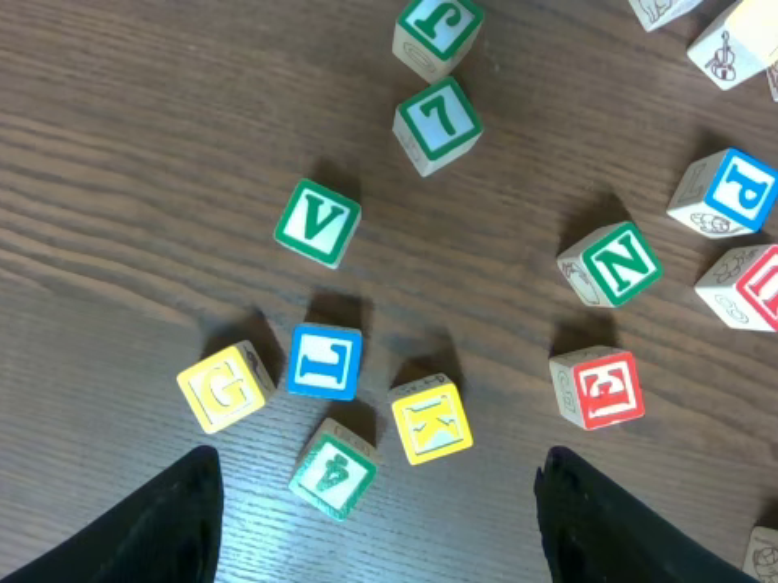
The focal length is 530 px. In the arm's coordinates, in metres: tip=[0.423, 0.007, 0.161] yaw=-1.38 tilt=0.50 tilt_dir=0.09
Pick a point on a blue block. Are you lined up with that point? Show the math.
Blue block: pixel (328, 347)
Where the gripper would land: (356, 381)
Offset right in the picture ≈ -0.013 m
Offset up in the picture ≈ 0.015 m
Picture right, in the arm's axes = (cos(yaw), sin(yaw)) = (cos(-1.38), sin(-1.38)) = (0.190, -0.982)
Picture up, in the arm's axes = (-sin(yaw), cos(yaw)) = (0.982, 0.190)
Move = offset right × picture right + offset up × picture up = -0.013 × (0.190, -0.982) + 0.015 × (0.982, 0.190) = (0.012, 0.016) m
Target = tip + move = (0.423, 0.007) + (0.012, 0.016) = (0.435, 0.023) m
Distance to move = √(0.012² + 0.016²) = 0.02000 m
Lined up (within 0.02 m)? 0.02000 ≥ 0.02, so no
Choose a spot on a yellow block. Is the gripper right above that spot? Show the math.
Yellow block: pixel (428, 412)
Where the gripper would land: (356, 381)
Offset right in the picture ≈ 0.032 m
Offset up in the picture ≈ -0.013 m
Picture right, in the arm's axes = (cos(yaw), sin(yaw)) = (cos(-1.38), sin(-1.38)) = (0.190, -0.982)
Picture up, in the arm's axes = (-sin(yaw), cos(yaw)) = (0.982, 0.190)
Move = offset right × picture right + offset up × picture up = 0.032 × (0.190, -0.982) + (-0.013) × (0.982, 0.190) = (-0.007, -0.034) m
Target = tip + move = (0.423, 0.007) + (-0.007, -0.034) = (0.416, -0.027) m
Distance to move = √((-0.007)² + (-0.034)²) = 0.035 m
Lined up (within 0.02 m)? 0.035 ≥ 0.02, so no
